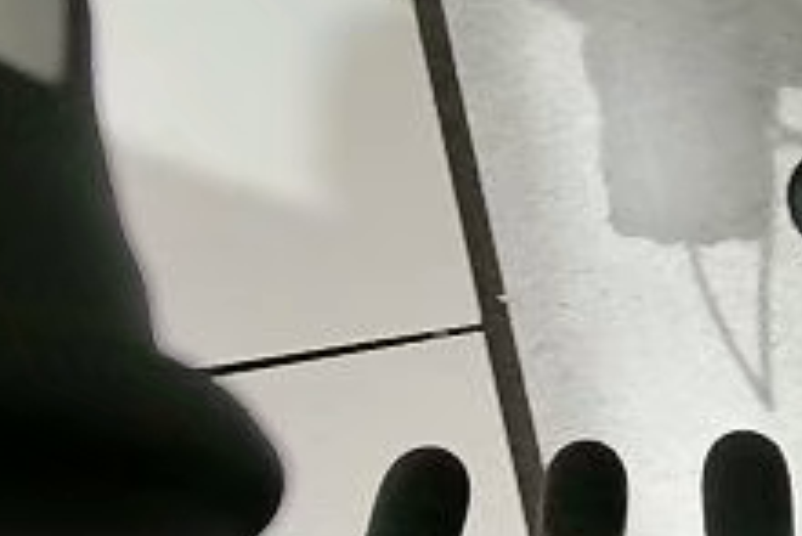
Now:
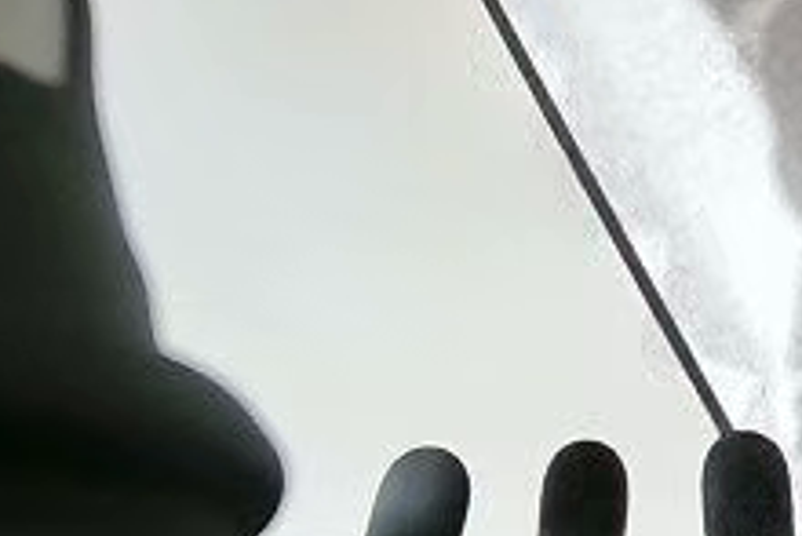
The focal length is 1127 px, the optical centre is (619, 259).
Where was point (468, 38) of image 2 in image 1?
out of view
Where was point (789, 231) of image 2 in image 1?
[587, 45]
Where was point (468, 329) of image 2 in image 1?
[203, 20]
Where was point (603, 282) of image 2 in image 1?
[384, 33]
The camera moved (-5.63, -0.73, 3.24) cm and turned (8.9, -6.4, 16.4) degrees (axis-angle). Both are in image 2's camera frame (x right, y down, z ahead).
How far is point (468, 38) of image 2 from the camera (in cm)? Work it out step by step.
Match in image 1: out of view, so can't triangulate
Estimated depth ≈ 54.4 cm
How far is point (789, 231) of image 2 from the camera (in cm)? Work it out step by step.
Match in image 1: (587, 45)
Lens distortion: small
With the camera's turn undone = (587, 45) rotated by (-8.9, 6.4, -16.4) degrees = (678, 220)
Parallax in x = 678 - 789 = -111 px
Pixels from centre = 678 - 619 = 59 px
Depth = (focal length × move right - pixels from centre × move ahead) / parallax = (1127 × (-5.63) - 59 × 3.24) / (-111) = (-6345.01 - 191.16) / (-111) = -6536.17 / (-111) = 58.9 cm
